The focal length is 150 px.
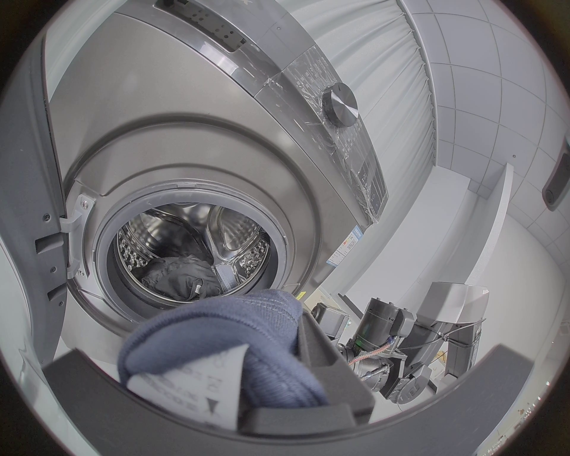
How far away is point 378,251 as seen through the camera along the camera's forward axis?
2.159 meters

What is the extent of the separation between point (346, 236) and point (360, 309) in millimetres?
2412

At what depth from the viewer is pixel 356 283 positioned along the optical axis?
2.269m

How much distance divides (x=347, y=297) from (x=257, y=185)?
2613 mm

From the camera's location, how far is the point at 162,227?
423 mm

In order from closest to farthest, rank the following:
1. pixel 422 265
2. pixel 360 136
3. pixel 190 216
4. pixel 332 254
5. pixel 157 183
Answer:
pixel 157 183 < pixel 360 136 < pixel 332 254 < pixel 190 216 < pixel 422 265

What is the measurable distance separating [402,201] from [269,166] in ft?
7.393

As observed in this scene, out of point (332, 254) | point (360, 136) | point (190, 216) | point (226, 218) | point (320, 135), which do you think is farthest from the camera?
point (226, 218)

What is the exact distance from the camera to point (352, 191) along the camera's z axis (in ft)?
0.852

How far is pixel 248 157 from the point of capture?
0.166m

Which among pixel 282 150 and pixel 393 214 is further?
pixel 393 214

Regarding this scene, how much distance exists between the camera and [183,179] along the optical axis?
14.3cm

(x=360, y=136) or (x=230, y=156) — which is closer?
(x=230, y=156)

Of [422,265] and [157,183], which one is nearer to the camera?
[157,183]

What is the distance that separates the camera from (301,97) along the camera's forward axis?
13.7 centimetres

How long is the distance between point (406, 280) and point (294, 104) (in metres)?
2.644

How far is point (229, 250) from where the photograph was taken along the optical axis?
571mm

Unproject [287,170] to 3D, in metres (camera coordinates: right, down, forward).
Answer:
(0.003, -0.075, 0.195)

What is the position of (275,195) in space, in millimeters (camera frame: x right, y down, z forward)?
(-14, -44, 209)

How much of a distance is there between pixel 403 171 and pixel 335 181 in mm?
1815

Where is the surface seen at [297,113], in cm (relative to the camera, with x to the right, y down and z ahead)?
(1.4, -13.0, 15.0)

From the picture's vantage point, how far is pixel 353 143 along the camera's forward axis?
207 mm

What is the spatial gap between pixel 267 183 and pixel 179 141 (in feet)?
0.372
